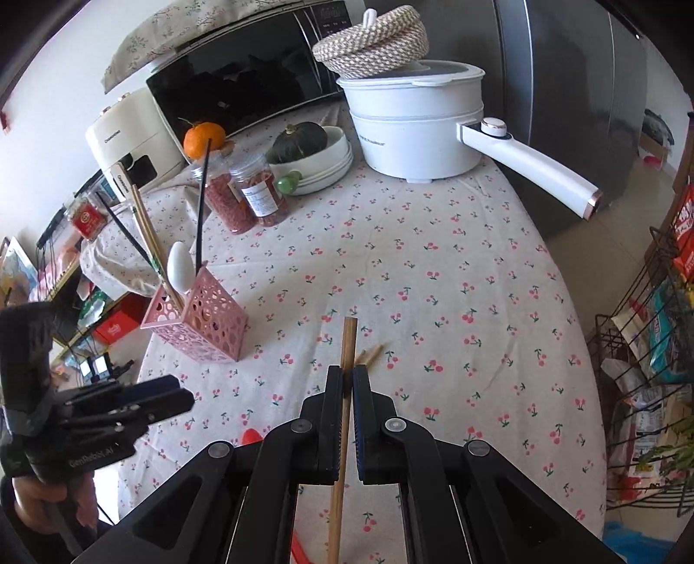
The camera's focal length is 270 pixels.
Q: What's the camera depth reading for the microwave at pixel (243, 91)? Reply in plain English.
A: Approximately 394 mm.
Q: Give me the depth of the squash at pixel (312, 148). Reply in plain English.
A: The camera is 387 mm from the squash at pixel (312, 148).
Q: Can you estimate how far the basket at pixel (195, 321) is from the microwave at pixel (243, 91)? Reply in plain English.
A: The distance is about 498 mm.
